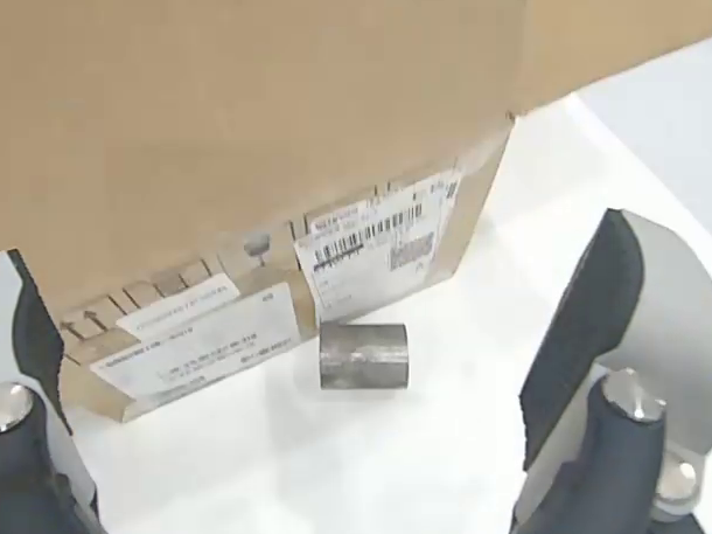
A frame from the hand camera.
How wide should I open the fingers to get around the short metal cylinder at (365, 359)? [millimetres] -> 49 millimetres
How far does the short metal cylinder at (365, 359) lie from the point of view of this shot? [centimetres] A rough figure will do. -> 31 centimetres
